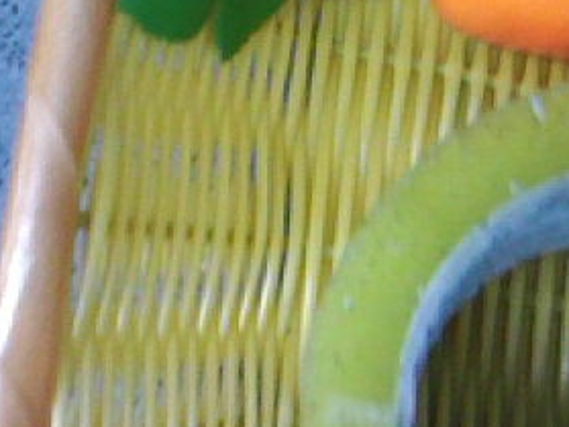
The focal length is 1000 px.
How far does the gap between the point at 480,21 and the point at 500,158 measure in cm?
4.1

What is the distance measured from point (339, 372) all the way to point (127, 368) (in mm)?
43

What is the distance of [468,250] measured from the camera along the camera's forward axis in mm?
167

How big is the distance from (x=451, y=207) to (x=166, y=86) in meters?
0.058

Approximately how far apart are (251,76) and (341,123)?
24mm

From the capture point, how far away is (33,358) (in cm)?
16.4

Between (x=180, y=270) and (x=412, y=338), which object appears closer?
(x=412, y=338)

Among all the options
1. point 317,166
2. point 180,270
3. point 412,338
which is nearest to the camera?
point 412,338

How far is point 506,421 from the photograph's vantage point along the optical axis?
0.683 ft

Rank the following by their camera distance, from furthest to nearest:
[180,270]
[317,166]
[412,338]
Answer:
[317,166]
[180,270]
[412,338]

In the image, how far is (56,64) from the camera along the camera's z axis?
6.63 inches

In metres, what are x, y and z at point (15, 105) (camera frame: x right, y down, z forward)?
(-0.065, -0.026, 0.239)

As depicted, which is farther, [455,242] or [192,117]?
[192,117]

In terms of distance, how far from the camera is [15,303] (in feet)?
0.536

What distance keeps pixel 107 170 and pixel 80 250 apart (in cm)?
1.5

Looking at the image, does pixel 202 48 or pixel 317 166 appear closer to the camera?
pixel 202 48

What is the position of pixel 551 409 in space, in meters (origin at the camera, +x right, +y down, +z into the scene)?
(0.055, 0.041, 0.208)

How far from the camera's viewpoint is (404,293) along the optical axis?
16.4 centimetres

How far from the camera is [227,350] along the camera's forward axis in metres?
0.203

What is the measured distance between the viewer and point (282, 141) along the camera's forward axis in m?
0.214

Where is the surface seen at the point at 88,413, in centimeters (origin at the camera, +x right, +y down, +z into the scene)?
(-3.4, 3.5, 17.2)

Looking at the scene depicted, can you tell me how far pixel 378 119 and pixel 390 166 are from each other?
12 millimetres

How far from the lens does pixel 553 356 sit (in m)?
0.211
